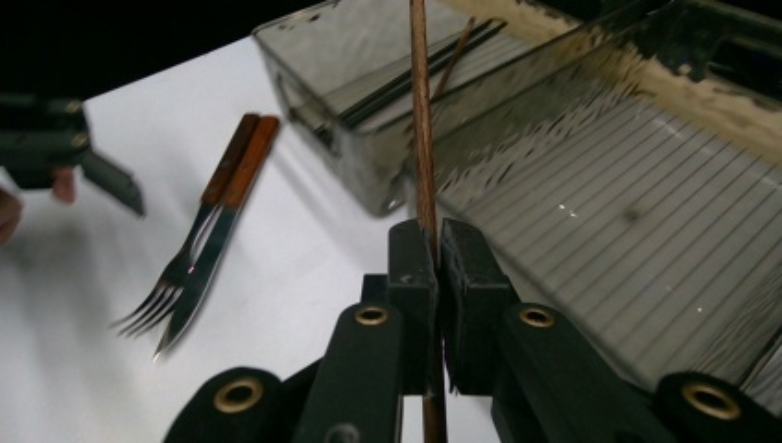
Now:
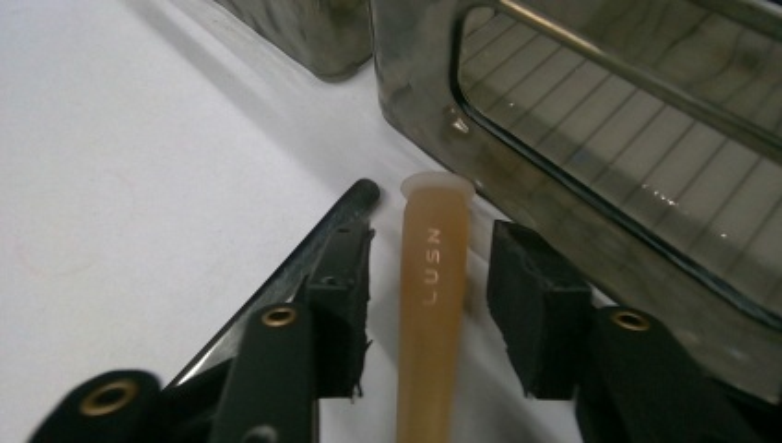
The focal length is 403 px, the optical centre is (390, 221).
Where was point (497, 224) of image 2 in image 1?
on the gripper
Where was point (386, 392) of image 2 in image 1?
out of view
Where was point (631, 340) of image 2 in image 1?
on the gripper
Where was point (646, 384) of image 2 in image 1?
on the gripper
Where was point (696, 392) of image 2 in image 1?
on the gripper
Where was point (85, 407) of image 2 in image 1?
on the gripper
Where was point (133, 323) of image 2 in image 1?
out of view
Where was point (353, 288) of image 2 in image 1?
on the gripper
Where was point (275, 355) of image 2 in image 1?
on the gripper
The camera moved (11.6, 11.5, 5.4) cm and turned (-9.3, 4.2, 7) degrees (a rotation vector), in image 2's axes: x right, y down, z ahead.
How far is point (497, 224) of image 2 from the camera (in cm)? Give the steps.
Match in image 1: it moves with the camera, so can't triangulate
Depth ~ 9.2 cm
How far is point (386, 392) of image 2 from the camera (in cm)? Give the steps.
Match in image 1: out of view, so can't triangulate
Depth ~ 10.0 cm
